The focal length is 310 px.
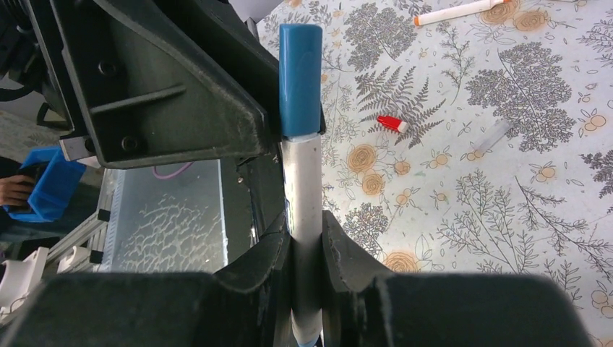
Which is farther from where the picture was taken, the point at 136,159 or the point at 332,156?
the point at 332,156

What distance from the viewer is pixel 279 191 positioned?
1.498 ft

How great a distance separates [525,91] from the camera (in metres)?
0.316

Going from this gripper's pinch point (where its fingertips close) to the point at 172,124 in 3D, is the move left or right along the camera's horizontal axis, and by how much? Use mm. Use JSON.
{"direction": "left", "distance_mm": 47}

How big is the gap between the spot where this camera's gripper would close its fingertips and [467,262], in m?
0.211

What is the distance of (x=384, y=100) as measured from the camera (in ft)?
1.356

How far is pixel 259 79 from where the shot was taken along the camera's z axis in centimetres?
11.2

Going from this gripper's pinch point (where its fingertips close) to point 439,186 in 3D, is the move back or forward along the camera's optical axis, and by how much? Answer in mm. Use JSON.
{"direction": "forward", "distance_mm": 179}

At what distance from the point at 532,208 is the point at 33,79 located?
39.1 cm

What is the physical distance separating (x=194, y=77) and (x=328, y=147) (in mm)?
349

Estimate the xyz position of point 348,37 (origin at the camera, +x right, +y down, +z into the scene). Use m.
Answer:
(0.063, -0.226, 0.504)

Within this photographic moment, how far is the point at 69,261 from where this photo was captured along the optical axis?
2.434ft

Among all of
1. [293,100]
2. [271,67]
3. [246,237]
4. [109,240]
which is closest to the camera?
[293,100]

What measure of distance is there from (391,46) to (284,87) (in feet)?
1.346

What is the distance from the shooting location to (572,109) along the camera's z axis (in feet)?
0.938

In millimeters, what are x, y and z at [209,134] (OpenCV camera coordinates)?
(-31, -13, 97)

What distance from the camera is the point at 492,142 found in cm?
31.5

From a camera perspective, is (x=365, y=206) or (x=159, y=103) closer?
(x=159, y=103)

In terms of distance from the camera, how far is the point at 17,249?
2.186 meters

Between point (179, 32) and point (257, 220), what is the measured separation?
37.7 centimetres

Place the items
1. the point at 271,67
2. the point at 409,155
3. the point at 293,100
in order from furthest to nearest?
the point at 409,155, the point at 271,67, the point at 293,100

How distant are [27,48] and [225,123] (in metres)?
0.166

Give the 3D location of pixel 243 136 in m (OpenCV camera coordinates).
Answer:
(-0.018, -0.011, 0.088)

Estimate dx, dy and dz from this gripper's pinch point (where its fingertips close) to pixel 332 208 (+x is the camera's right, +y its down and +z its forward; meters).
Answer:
(0.030, 0.021, 0.246)

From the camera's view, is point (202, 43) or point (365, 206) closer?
point (202, 43)

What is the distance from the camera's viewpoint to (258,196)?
47.7 centimetres

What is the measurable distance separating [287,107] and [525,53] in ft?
1.170
